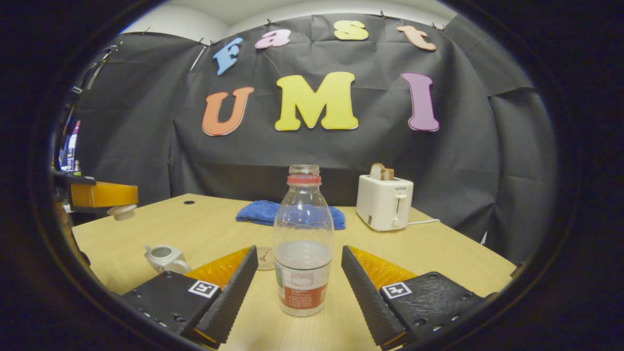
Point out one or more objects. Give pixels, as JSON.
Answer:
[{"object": "light wooden table", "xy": [439, 255]}, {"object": "round pale teapot lid", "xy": [122, 211]}, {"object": "small white teapot", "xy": [167, 257]}, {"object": "red neck ring", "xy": [304, 180]}]

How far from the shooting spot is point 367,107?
652 mm

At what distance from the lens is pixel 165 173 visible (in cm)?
96.5

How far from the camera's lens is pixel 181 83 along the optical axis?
3.164 feet

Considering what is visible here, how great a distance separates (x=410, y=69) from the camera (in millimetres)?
569

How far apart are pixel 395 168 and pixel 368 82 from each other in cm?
44.6

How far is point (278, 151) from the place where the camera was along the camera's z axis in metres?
0.773

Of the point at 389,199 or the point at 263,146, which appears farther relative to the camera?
the point at 263,146

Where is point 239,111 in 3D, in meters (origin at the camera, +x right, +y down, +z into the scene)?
(-0.399, -0.404, 0.830)

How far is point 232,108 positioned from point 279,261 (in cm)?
97.0

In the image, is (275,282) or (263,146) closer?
(275,282)

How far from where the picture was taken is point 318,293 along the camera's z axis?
0.518ft

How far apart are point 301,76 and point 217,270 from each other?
90.7 centimetres

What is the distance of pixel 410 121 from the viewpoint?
58.6cm

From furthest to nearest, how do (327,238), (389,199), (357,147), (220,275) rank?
(357,147) > (389,199) > (327,238) > (220,275)

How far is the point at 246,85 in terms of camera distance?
32.53 inches

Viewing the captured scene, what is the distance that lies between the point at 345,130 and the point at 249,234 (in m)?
0.568

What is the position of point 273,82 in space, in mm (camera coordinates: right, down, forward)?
(-197, -563, 774)
